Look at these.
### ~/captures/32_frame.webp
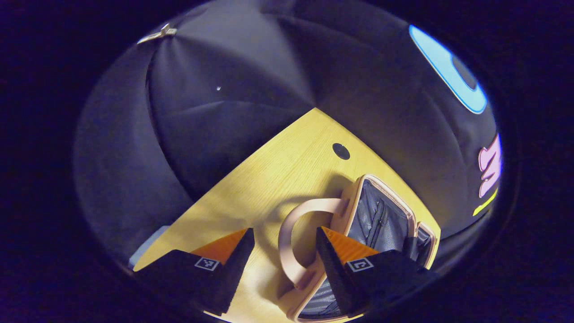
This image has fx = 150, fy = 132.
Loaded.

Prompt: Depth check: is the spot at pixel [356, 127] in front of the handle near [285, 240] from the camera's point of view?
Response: No

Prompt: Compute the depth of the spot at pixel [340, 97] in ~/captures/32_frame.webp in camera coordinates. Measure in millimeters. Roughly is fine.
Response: 343 mm

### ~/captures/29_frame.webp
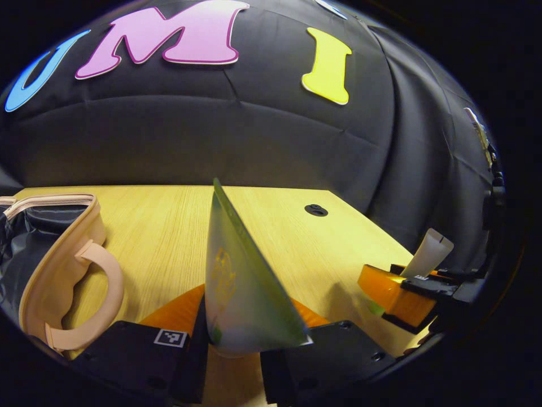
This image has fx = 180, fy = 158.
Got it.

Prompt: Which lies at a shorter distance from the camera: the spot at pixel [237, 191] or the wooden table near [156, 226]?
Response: The wooden table near [156, 226]

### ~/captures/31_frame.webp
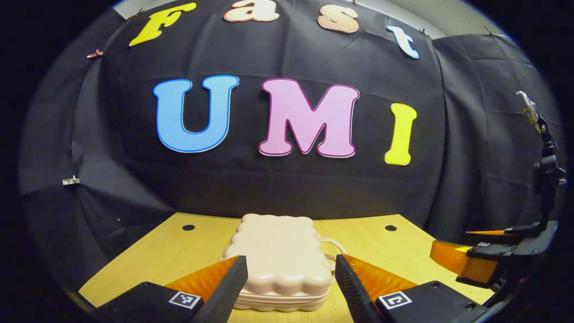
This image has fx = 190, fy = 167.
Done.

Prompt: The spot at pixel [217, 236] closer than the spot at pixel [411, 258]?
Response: No

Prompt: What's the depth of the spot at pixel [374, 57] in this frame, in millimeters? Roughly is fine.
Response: 626 mm

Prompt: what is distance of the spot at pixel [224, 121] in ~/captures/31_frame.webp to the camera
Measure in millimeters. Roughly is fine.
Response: 594 mm

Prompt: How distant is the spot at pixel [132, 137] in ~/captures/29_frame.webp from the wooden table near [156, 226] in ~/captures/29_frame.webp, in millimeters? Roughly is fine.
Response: 232 mm

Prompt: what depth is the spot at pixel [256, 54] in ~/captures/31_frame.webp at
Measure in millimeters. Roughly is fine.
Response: 580 mm

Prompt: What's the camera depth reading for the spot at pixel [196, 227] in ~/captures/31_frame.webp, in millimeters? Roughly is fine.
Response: 646 mm

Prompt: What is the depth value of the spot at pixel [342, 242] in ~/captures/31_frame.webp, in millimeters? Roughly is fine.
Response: 589 mm

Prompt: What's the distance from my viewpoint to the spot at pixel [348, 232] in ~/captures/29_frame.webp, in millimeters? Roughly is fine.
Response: 366 mm

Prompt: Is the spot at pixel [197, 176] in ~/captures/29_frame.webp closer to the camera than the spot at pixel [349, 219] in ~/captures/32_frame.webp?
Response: No

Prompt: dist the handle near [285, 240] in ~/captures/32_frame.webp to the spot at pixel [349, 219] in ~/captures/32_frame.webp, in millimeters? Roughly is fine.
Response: 85 mm

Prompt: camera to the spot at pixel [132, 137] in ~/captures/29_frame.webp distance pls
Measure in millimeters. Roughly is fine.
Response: 276 mm

